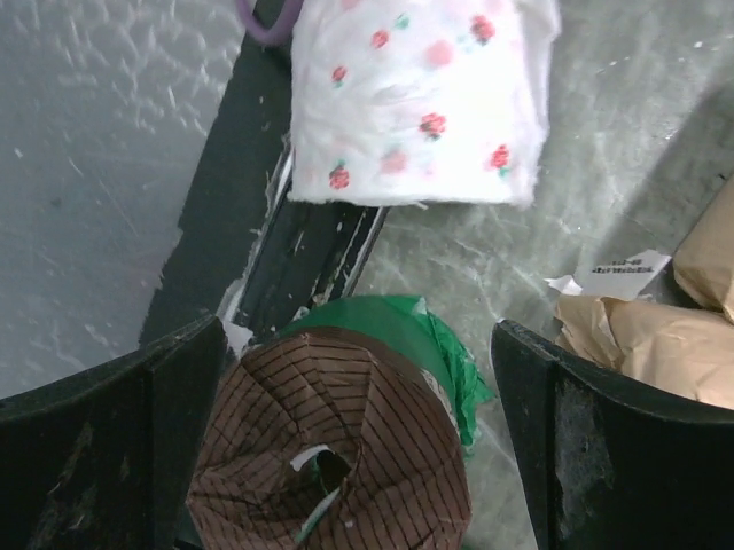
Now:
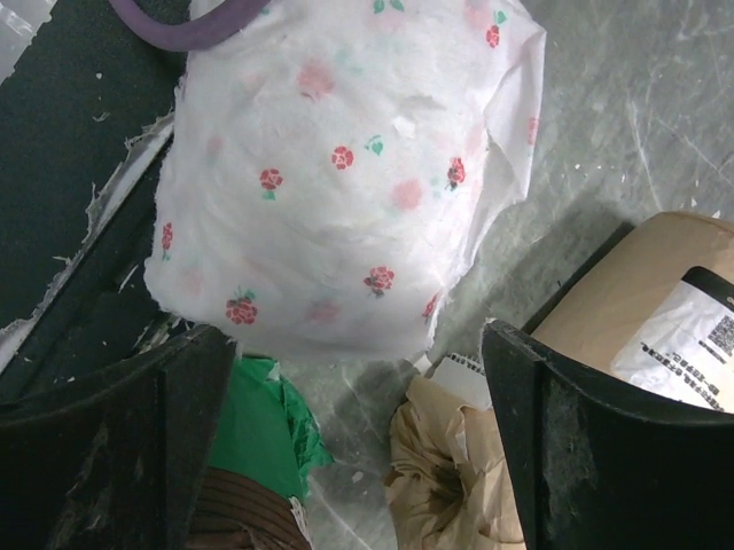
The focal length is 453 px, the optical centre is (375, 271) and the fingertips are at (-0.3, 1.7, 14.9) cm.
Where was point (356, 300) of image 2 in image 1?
[416, 145]
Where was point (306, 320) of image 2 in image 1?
[383, 170]
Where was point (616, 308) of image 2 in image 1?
out of view
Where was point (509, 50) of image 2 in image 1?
out of view
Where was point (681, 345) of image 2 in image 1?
out of view
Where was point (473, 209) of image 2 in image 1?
[520, 65]
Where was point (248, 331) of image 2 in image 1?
[346, 193]
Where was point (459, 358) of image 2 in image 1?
[604, 268]
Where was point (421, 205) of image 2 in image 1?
[454, 60]
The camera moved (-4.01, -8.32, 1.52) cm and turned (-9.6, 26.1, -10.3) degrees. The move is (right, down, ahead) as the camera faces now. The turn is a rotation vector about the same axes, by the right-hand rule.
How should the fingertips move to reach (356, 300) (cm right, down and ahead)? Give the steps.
Match in image 1: (416, 145)
Lens distortion: small
Corrected for the turn = (416, 145) rotated by (9.6, -26.1, 10.3) degrees = (231, 38)
Disparity in y = 38 - 300 = -262 px
Pixels from centre = 38 - 271 = -233 px
Depth = (focal length * move down - pixels from centre * move ahead) / disparity = (453 * (-8.32) - (-233) * 1.52) / (-262) = (-3768.96 - (-354.16)) / (-262) = -3414.8 / (-262) = 13.0 cm
Right of the camera = (x - centre x) * depth / focal length = (356 - 375) * 13.0 / 453 = -0.5 cm
Down from the camera = (y - centre y) * depth / focal length = (300 - 271) * 13.0 / 453 = 0.8 cm
Offset = (right, down, depth) - fingertips = (-0.5, 0.8, 13.0) - (-0.3, 1.7, 14.9) = (-0.2, -0.9, -1.9) cm
Between the fingers? no
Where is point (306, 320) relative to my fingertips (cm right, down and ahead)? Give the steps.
Match in image 1: (383, 170)
Lens distortion: small
Corrected for the turn = (383, 170) rotated by (9.6, -26.1, 10.3) degrees = (187, 54)
Disparity in y = 54 - 320 = -266 px
Pixels from centre = 54 - 271 = -217 px
Depth = (focal length * move down - pixels from centre * move ahead) / disparity = (453 * (-8.32) - (-217) * 1.52) / (-266) = (-3768.96 - (-329.84)) / (-266) = -3439.12 / (-266) = 12.9 cm
Right of the camera = (x - centre x) * depth / focal length = (306 - 375) * 12.9 / 453 = -2.0 cm
Down from the camera = (y - centre y) * depth / focal length = (320 - 271) * 12.9 / 453 = 1.4 cm
Offset = (right, down, depth) - fingertips = (-2.0, 1.4, 12.9) - (-0.3, 1.7, 14.9) = (-1.7, -0.3, -2.0) cm
Between the fingers? maybe
